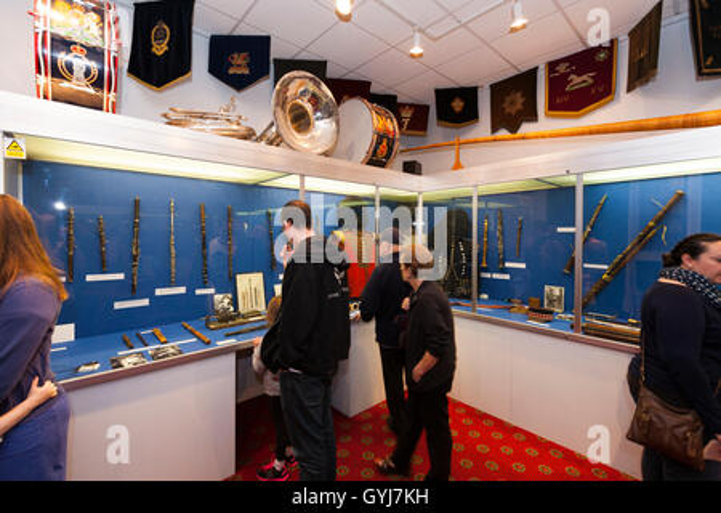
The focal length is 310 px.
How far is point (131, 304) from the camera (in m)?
2.559
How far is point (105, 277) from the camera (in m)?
2.427
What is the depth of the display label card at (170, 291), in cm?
275.4
